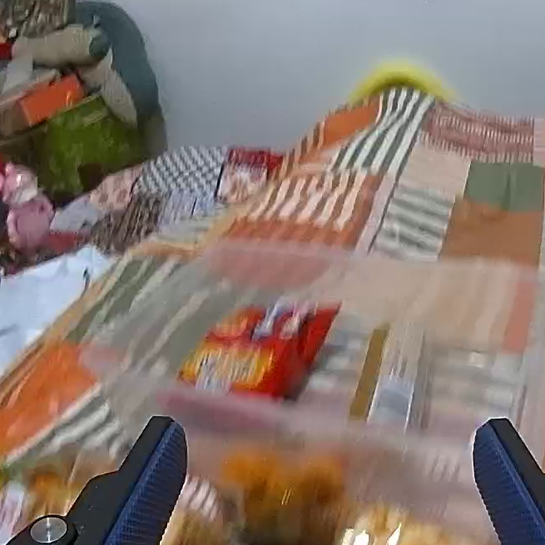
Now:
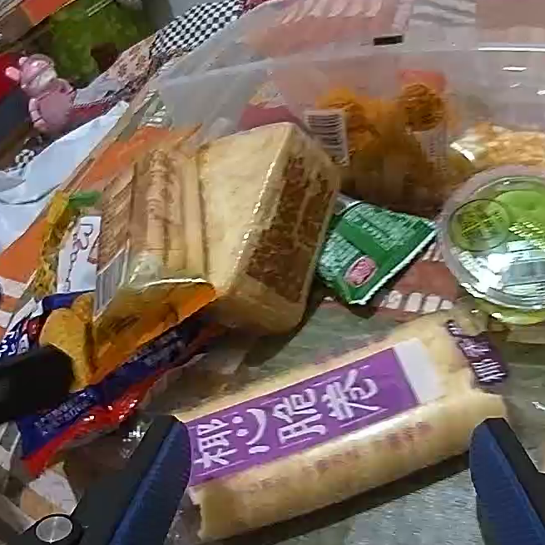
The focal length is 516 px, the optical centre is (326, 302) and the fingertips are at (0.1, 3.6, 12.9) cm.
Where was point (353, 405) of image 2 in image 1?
out of view
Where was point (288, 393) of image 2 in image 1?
out of view
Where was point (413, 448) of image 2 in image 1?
out of view
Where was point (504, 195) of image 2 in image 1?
out of view
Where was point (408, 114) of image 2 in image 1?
[306, 495]
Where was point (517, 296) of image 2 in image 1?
out of view
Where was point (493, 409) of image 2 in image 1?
out of view
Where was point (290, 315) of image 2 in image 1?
out of view
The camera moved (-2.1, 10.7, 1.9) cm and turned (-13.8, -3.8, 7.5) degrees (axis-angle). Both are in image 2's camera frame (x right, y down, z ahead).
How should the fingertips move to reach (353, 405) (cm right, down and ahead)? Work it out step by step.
Match in image 1: out of view, so can't triangulate
Estimated depth ~ 13.7 cm
Right of the camera = (x - centre x) * depth / focal length = (353 - 326) * 13.7 / 516 = 0.7 cm
Down from the camera = (y - centre y) * depth / focal length = (405 - 302) * 13.7 / 516 = 2.7 cm
Offset = (right, down, depth) - fingertips = (0.7, 2.7, 13.7) - (0.1, 3.6, 12.9) = (0.6, -0.9, 0.8) cm
Between the fingers? maybe
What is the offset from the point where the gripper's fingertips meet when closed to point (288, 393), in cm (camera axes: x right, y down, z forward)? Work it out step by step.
Match in image 1: out of view, so can't triangulate
Estimated depth ~ 14.5 cm
Right of the camera = (x - centre x) * depth / focal length = (288 - 326) * 14.5 / 516 = -1.1 cm
Down from the camera = (y - centre y) * depth / focal length = (393 - 302) * 14.5 / 516 = 2.6 cm
Offset = (right, down, depth) - fingertips = (-1.1, 2.6, 14.5) - (0.1, 3.6, 12.9) = (-1.2, -1.0, 1.6) cm
Between the fingers? no
